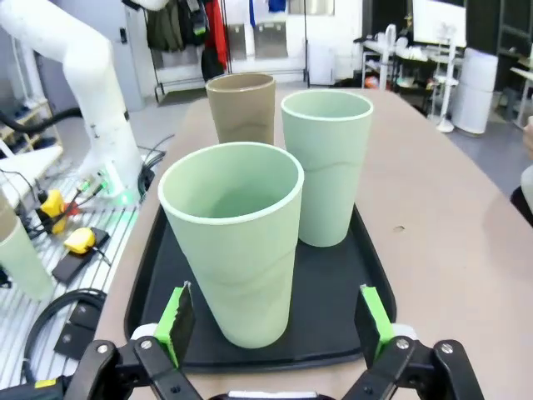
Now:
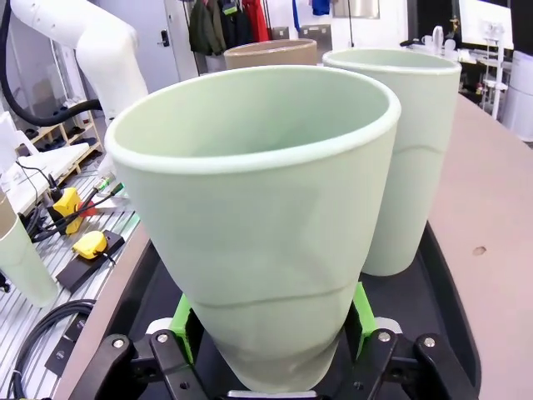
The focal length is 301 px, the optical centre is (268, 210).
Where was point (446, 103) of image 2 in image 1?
[359, 137]
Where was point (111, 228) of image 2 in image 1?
[95, 225]
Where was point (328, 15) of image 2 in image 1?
[284, 12]
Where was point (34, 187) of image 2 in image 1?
[16, 190]
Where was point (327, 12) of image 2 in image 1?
[283, 9]
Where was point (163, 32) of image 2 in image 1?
[122, 30]
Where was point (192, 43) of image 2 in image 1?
[150, 40]
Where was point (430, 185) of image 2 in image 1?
[352, 186]
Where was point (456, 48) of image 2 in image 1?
[408, 46]
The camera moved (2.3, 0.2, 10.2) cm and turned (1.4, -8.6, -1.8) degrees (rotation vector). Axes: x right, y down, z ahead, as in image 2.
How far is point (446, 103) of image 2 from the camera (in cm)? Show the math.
Match in image 1: (359, 137)
Lens distortion: too large to triangulate
Depth ≈ 13.3 cm
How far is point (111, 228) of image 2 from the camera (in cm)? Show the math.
Match in image 1: (95, 225)
Lens distortion: too large to triangulate
Depth ≈ 57.6 cm
